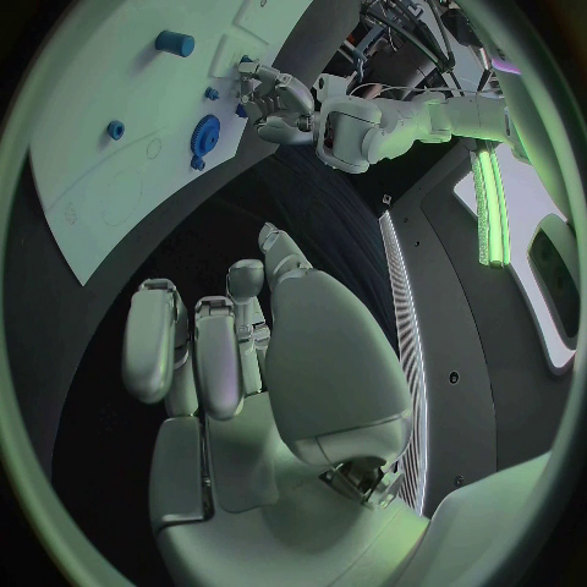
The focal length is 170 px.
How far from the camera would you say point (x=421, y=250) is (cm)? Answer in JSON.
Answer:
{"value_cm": 156}
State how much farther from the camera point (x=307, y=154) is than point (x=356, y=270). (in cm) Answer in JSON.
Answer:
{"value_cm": 49}
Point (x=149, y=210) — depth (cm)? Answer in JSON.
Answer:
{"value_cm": 19}
